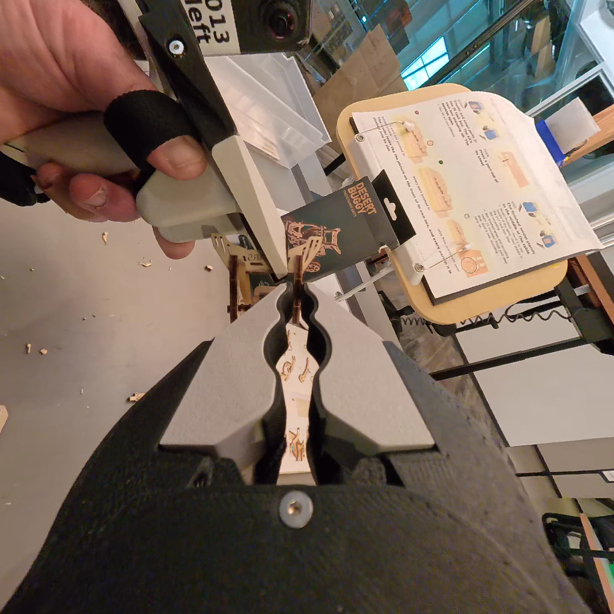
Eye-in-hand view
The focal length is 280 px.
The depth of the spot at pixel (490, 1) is 4239 mm.
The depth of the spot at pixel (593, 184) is 3029 mm.
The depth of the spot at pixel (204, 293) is 308 mm.
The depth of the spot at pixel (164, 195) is 134 mm.
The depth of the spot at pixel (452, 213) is 390 mm.
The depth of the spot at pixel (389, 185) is 345 mm.
